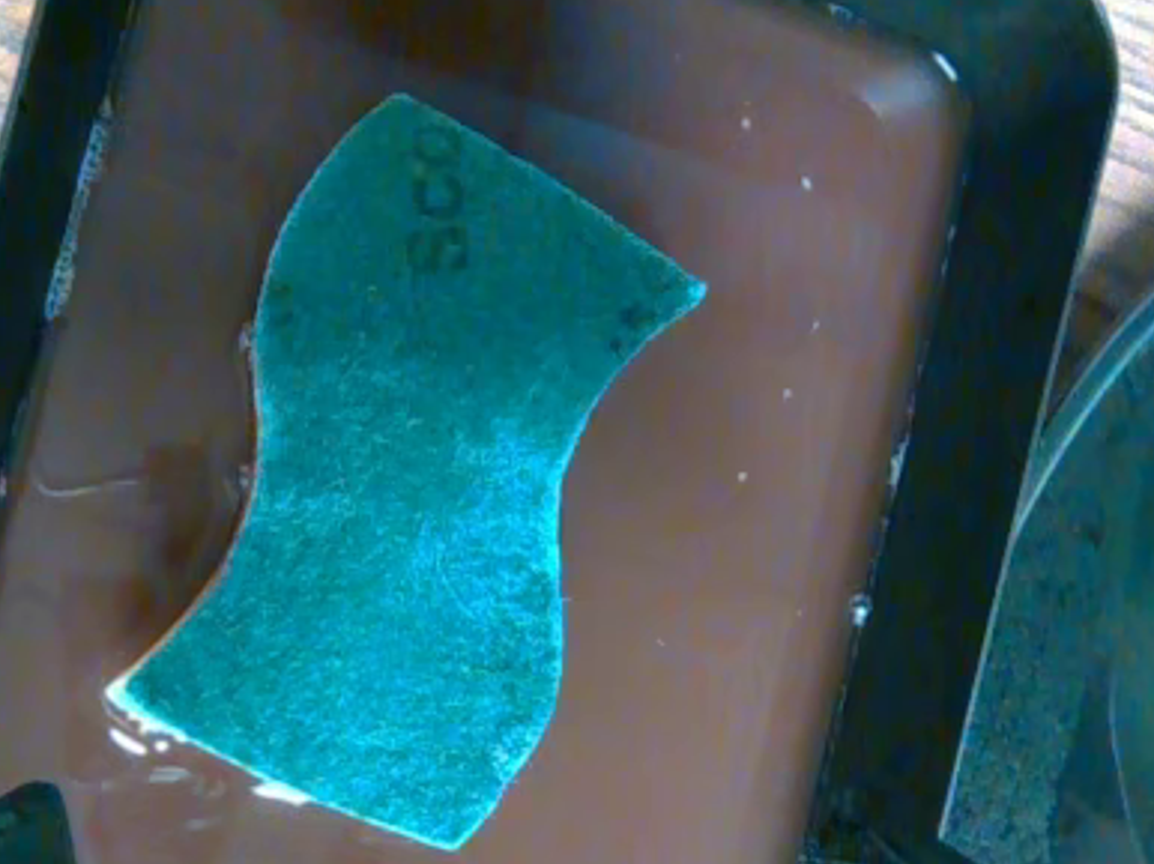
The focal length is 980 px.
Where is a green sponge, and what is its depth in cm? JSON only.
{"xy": [467, 300], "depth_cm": 16.7}
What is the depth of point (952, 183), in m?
0.210
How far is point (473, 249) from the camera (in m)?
0.166
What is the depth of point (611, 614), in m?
0.199
